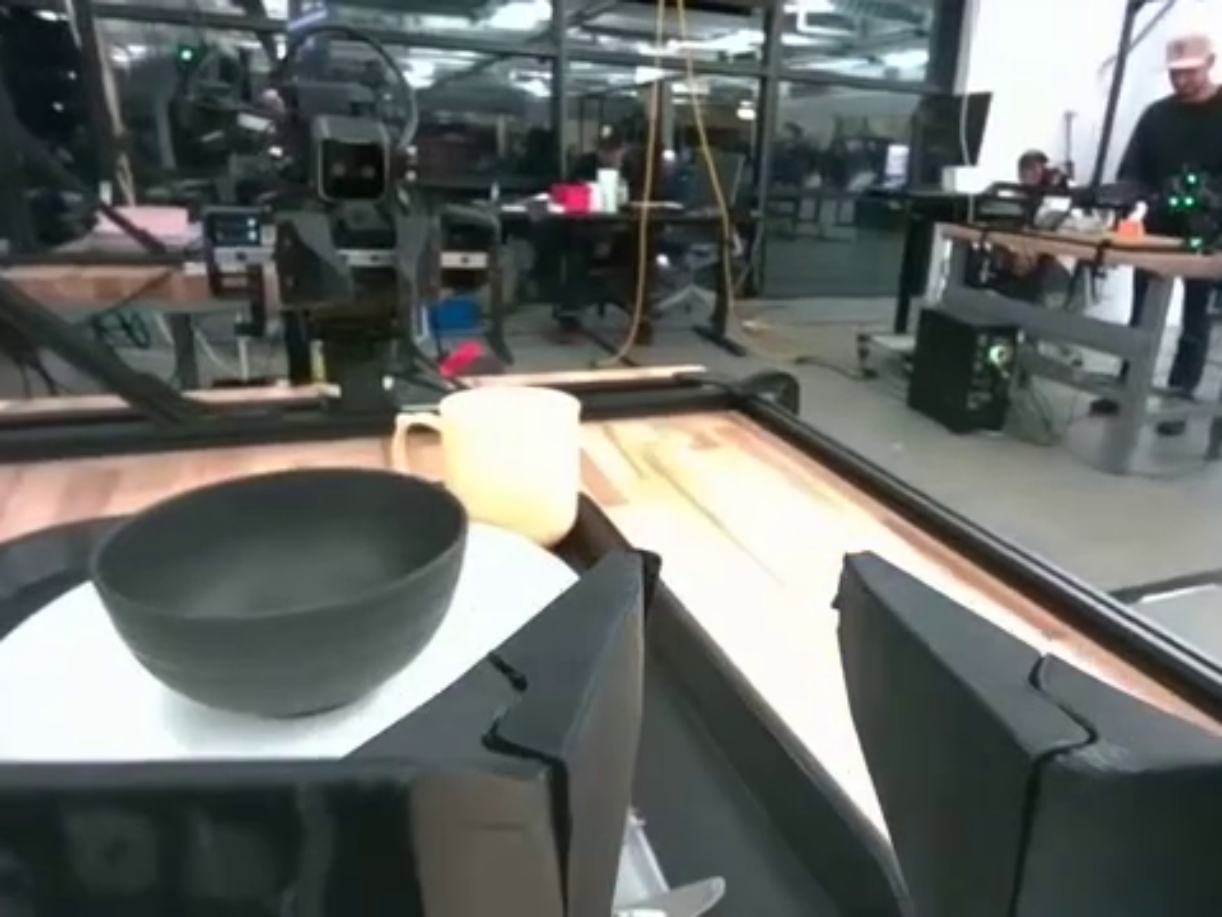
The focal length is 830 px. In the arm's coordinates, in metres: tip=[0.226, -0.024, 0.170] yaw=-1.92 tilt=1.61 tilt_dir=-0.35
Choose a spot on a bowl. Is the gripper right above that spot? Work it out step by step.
Bowl: at (278, 579)
Where the gripper would land: below the image
Gap right in the image ~ -0.203 m
Gap up in the image ~ 0.262 m
Image right, in the arm's axes = (cos(yaw), sin(yaw)) = (cos(-1.92), sin(-1.92)) = (-0.342, -0.940)
Image up, in the arm's axes = (-sin(yaw), cos(yaw)) = (0.940, -0.342)
Move = gap right * image right + gap up * image up = -0.203 * (-0.342, -0.940) + 0.262 * (0.940, -0.342) = (0.316, 0.101) m
New position = tip + move = (0.226, -0.024) + (0.316, 0.101) = (0.542, 0.077) m
Length of the move = sqrt(0.316**2 + 0.101**2) = 0.332 m
Lined up (within 0.02 m)? 0.332 >= 0.02, so no
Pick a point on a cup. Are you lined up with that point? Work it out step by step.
Cup: at (507, 459)
Where the gripper would land: below the image
Gap right in the image ~ -0.111 m
Gap up in the image ~ 0.369 m
Image right, in the arm's axes = (cos(yaw), sin(yaw)) = (cos(-1.92), sin(-1.92)) = (-0.342, -0.940)
Image up, in the arm's axes = (-sin(yaw), cos(yaw)) = (0.940, -0.342)
Move = gap right * image right + gap up * image up = -0.111 * (-0.342, -0.940) + 0.369 * (0.940, -0.342) = (0.385, -0.022) m
New position = tip + move = (0.226, -0.024) + (0.385, -0.022) = (0.611, -0.046) m
Length of the move = sqrt(0.385**2 + (-0.022)**2) = 0.386 m
Lined up (within 0.02 m)? 0.386 >= 0.02, so no
